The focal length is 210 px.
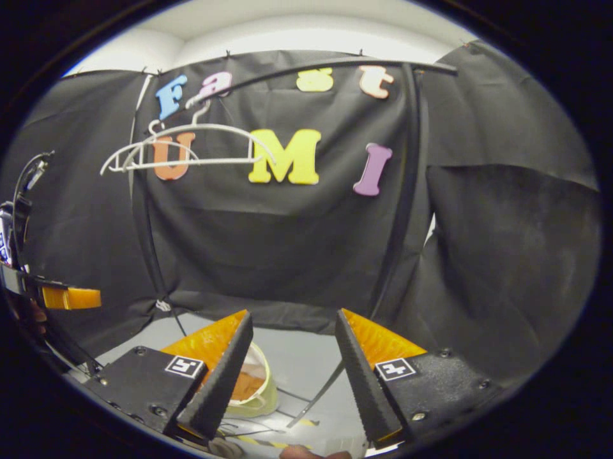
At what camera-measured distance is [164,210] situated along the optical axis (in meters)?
1.007

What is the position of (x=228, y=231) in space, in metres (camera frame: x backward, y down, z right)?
(-1.073, 0.009, -0.428)

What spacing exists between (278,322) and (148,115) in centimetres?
184.7

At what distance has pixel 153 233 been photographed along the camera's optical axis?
3.452ft

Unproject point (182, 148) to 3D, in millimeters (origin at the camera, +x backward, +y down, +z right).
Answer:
(-930, -534, -699)

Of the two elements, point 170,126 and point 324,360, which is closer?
point 170,126

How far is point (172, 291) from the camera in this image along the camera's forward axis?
121.9cm

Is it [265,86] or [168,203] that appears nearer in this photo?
[265,86]

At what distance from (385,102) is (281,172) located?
2.484ft

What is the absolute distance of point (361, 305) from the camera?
128.6 cm

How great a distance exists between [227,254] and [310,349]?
900 mm

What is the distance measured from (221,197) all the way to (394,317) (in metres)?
1.350

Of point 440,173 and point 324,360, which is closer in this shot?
point 440,173

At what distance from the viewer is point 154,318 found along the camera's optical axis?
3.118 ft

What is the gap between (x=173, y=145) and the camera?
0.910 m

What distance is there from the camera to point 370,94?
0.855 m

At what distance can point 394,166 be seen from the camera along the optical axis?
99.4cm

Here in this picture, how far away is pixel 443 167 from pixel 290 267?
3.456 feet

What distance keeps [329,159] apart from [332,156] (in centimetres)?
2.7

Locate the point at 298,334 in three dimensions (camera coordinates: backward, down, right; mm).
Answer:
(-1297, 859, -49)

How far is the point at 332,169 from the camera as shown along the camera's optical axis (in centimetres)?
100.1
